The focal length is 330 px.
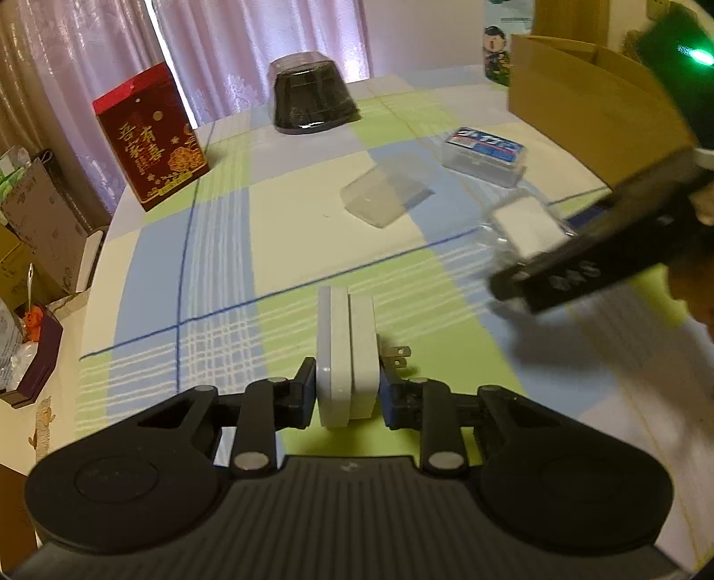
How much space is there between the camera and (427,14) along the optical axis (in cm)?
71.7

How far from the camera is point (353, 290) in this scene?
0.249m

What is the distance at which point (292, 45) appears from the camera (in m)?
1.106

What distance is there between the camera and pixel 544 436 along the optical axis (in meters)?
0.062

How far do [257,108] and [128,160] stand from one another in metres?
0.301

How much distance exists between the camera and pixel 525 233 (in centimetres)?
19.1

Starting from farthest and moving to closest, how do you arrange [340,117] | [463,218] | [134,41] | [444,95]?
[134,41]
[444,95]
[340,117]
[463,218]

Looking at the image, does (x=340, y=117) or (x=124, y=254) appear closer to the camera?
(x=124, y=254)

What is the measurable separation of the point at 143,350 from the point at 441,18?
100.5cm

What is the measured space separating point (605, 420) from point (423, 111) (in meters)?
0.447

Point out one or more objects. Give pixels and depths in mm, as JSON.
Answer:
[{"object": "white charger", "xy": [346, 353], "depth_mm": 133}]

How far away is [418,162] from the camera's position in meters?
0.346

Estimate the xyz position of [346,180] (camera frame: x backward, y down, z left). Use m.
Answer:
(-0.340, -0.110, 0.003)

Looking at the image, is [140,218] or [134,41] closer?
[140,218]

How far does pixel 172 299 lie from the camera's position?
268 mm

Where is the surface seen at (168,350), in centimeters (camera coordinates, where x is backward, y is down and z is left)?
(-23.5, 5.3, 14.4)

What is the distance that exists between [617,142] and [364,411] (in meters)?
0.368

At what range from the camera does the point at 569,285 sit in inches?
4.57
